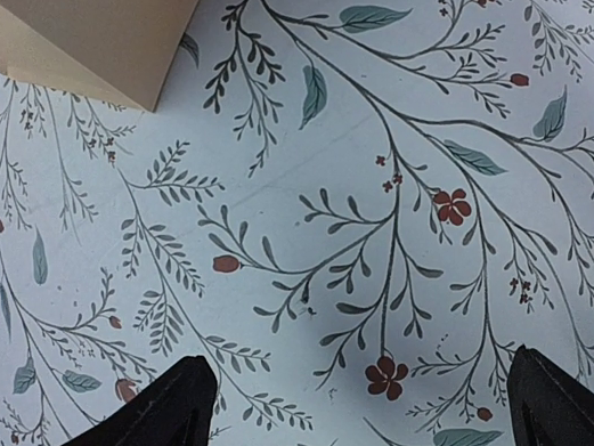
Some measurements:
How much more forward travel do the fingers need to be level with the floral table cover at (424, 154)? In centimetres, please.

8.4 centimetres

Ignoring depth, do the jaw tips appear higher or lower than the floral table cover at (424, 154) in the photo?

lower

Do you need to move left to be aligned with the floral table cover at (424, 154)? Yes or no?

no

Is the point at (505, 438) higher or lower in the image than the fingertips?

lower

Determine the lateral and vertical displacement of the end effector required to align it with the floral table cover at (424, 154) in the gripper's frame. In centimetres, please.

right 2.8 centimetres, up 3.0 centimetres

